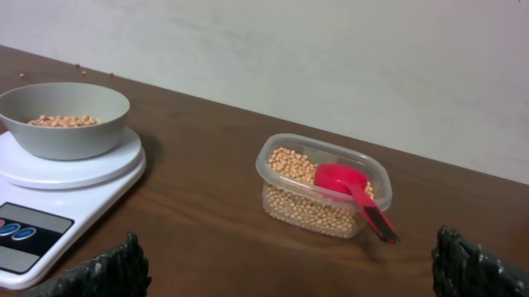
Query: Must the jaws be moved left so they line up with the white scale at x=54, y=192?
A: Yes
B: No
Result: A
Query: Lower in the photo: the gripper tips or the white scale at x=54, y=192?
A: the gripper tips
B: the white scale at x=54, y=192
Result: A
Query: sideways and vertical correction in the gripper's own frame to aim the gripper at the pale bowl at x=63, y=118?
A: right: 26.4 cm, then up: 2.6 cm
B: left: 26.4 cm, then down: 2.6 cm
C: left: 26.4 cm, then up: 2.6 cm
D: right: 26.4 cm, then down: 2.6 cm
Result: B
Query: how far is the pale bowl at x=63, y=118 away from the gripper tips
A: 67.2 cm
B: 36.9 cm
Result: B
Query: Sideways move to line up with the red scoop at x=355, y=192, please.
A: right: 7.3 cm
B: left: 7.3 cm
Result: A
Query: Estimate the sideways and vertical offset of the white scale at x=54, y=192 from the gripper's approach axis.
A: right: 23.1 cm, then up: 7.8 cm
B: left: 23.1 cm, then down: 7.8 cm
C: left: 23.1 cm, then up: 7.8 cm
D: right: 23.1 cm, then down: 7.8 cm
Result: B
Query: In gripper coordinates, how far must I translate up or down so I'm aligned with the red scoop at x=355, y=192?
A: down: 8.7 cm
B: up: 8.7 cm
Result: A
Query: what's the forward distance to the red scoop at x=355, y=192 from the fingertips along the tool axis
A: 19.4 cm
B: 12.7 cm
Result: A
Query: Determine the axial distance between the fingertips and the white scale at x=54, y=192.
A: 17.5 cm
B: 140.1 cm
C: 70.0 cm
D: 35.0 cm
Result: A
